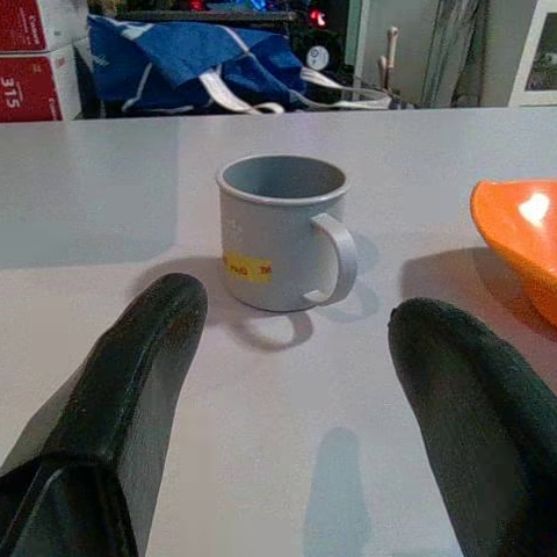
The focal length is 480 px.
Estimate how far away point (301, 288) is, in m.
0.289
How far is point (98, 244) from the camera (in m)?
0.385
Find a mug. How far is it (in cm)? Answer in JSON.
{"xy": [309, 266], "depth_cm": 27.9}
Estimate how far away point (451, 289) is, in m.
0.328
